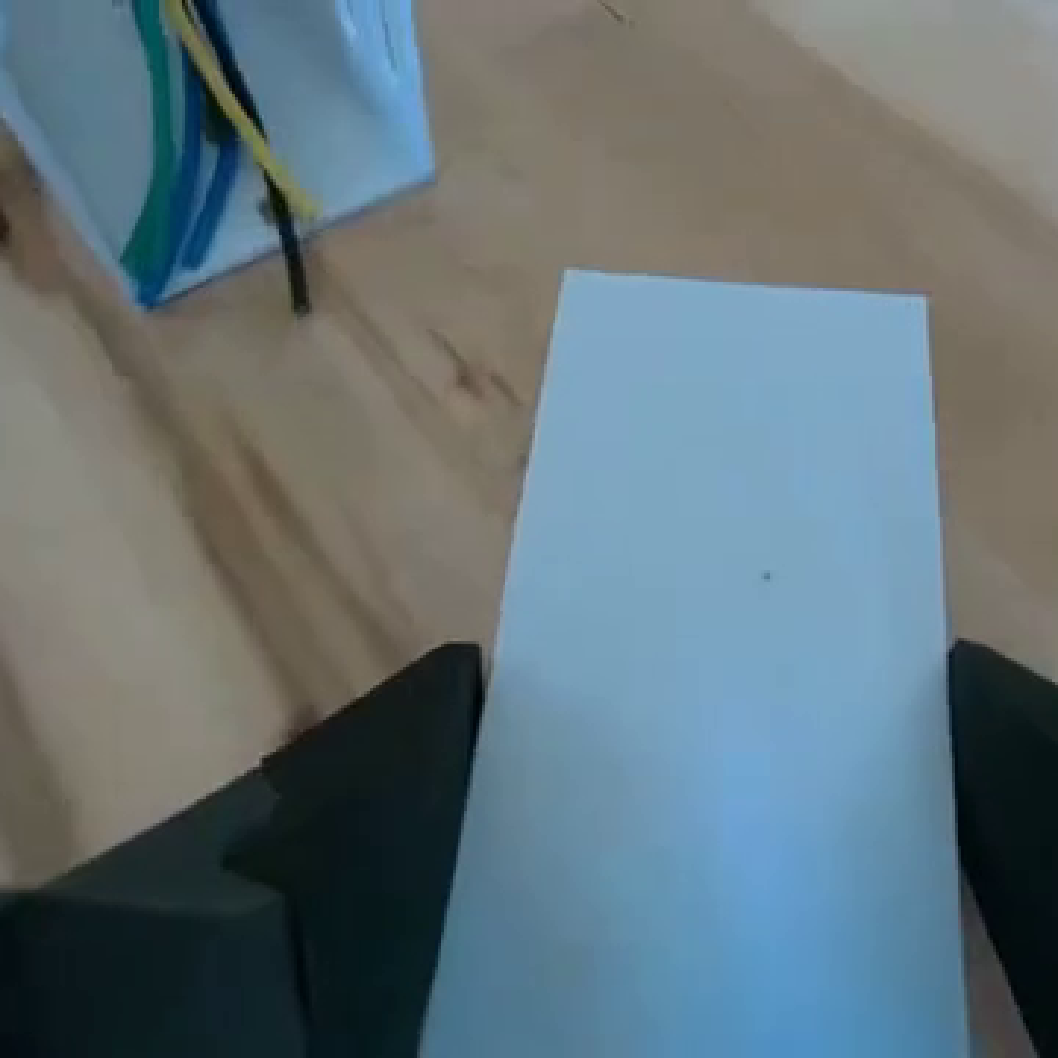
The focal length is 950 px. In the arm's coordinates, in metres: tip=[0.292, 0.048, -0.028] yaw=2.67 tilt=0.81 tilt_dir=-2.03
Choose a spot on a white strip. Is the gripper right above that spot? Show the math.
White strip: at (703, 912)
Spot straight below the gripper: (714, 694)
Gap right in the picture: about -0.003 m
Gap up in the picture: about -0.024 m
Picture right, in the arm's axes = (cos(yaw), sin(yaw)) = (cos(2.67), sin(2.67)) = (-0.891, 0.454)
Picture up, in the arm's axes = (-sin(yaw), cos(yaw)) = (-0.454, -0.891)
Move = gap right * picture right + gap up * picture up = -0.003 * (-0.891, 0.454) + (-0.024) * (-0.454, -0.891) = (0.014, 0.020) m
Goal = tip + move = (0.292, 0.048) + (0.014, 0.020) = (0.306, 0.068) m
Distance to move = sqrt(0.014^2 + 0.020^2) = 0.024 m
Lined up (within 0.02 m)? 0.024 >= 0.02, so no
